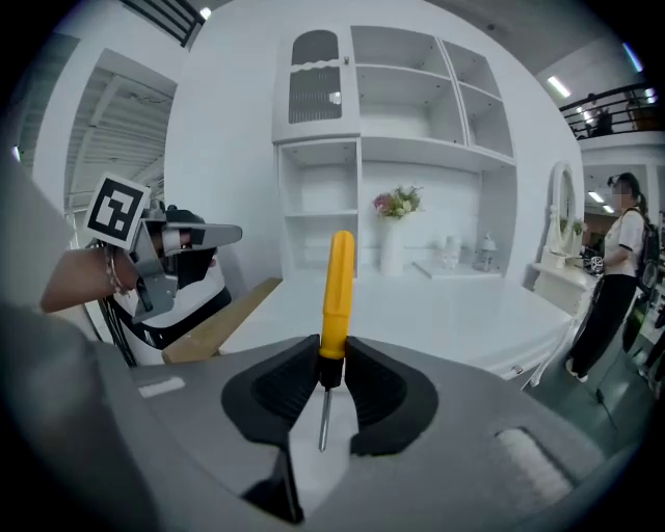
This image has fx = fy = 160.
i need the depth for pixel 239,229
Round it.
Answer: I'd estimate 20 centimeters.
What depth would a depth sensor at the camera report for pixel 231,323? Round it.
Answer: Estimated at 43 centimeters.
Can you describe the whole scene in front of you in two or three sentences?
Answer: I'm in a bright room facing a white desk with a tall white shelving unit, and my gripper is holding a yellow-handled screwdriver. A vase of flowers and some clear glass items sit at the back of the desk. A hand-held device with a black-and-white square marker is on the left, and a person in a white top and dark trousers stands on the right.
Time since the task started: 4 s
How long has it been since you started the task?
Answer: 4 seconds
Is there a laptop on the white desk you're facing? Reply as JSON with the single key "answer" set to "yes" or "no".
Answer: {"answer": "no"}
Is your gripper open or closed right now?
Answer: Closed on an object
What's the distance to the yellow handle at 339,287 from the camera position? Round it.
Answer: The yellow handle at 339,287 sits about 11 centimeters away.
